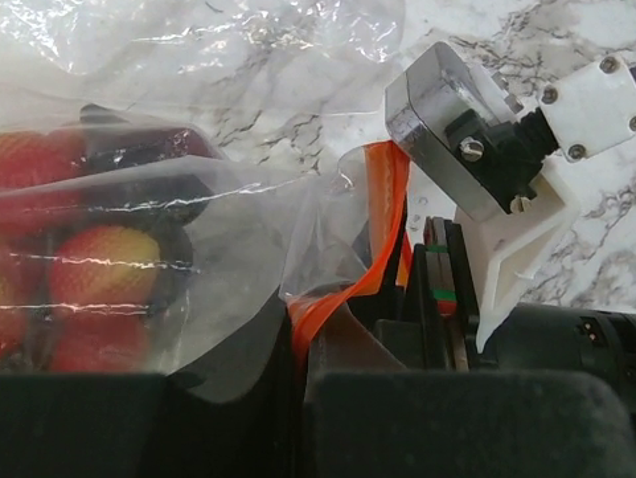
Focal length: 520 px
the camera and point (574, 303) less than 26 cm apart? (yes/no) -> no
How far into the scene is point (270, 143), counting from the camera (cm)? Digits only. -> 29.2
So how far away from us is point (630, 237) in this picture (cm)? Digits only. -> 38.0
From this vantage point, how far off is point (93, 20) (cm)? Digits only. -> 26.6
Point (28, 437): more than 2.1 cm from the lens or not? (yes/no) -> yes
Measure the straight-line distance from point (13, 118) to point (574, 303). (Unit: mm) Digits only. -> 356
